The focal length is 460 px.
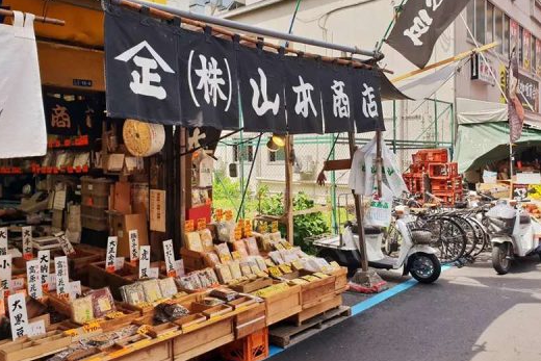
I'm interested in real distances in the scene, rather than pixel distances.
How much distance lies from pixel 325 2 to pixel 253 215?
13.3 metres

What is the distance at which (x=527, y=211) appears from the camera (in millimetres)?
10904

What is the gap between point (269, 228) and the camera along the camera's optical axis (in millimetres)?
8398

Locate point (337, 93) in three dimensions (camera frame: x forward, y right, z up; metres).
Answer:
(6.33, 0.92, 1.19)

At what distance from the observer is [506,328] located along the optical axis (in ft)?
20.6

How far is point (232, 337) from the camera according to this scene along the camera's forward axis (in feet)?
15.9

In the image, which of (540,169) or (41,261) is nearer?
(41,261)

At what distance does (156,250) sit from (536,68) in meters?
26.8

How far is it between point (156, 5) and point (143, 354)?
3133mm

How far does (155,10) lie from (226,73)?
0.93 m

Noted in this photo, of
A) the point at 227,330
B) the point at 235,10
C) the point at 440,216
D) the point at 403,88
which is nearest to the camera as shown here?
the point at 227,330

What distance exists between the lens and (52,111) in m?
7.26

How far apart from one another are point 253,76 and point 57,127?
391 centimetres

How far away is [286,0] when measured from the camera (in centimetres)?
2117

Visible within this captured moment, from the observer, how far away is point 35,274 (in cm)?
469

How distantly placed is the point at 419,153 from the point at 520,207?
16.2 feet

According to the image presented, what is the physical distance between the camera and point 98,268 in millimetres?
5862

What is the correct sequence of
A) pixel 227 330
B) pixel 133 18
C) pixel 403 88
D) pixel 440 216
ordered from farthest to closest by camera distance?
pixel 440 216, pixel 403 88, pixel 227 330, pixel 133 18

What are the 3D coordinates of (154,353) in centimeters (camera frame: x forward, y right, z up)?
(412, -104, -155)

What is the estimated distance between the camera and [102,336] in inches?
163

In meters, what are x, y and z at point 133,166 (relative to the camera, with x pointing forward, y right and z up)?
(6.47, -1.92, 0.19)

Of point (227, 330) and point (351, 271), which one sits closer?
point (227, 330)

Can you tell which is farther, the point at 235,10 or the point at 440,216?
the point at 235,10
